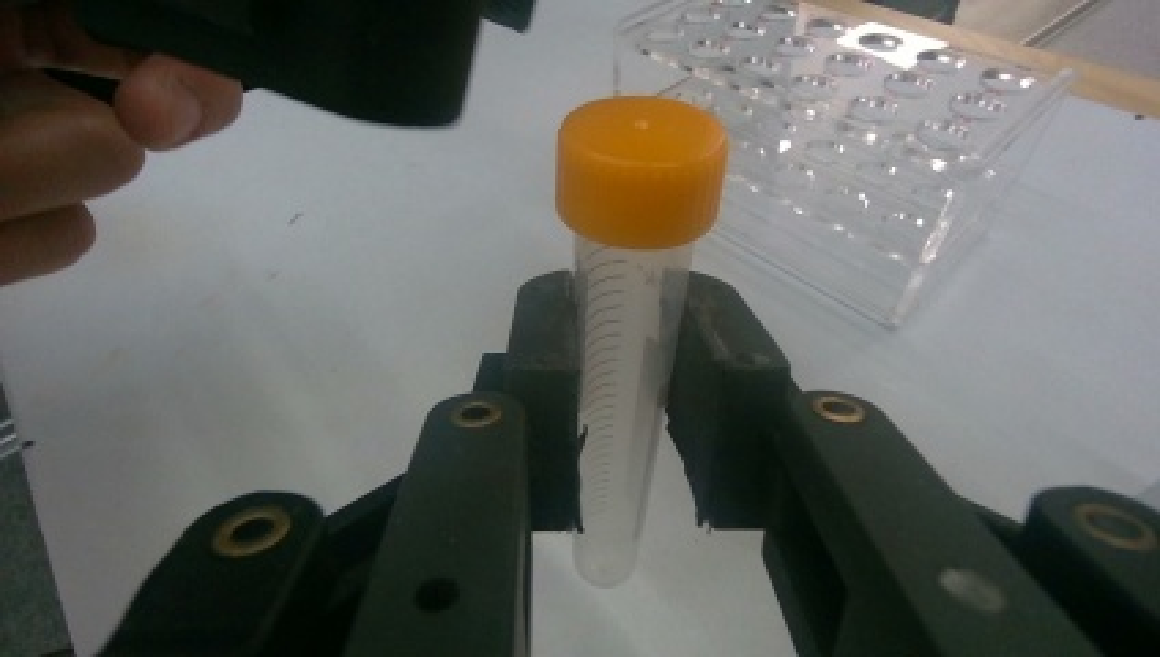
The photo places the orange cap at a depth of 6.6 centimetres.
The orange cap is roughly 1.9 centimetres across.
